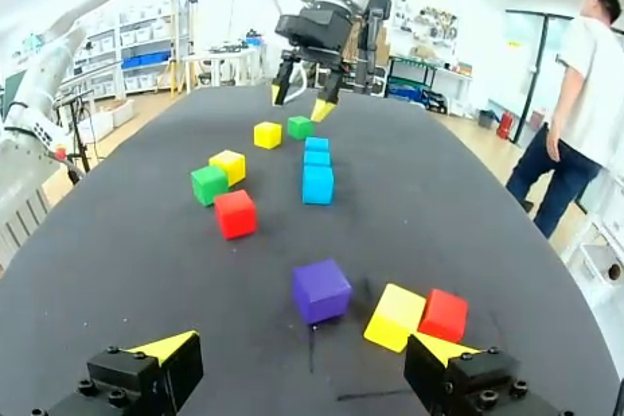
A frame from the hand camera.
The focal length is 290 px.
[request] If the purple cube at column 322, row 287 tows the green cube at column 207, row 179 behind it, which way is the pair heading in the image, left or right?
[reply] Right.
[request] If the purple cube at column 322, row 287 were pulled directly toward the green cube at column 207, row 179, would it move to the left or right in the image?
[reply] Left.
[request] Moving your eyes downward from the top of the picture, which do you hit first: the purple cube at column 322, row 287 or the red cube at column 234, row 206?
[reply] The red cube.
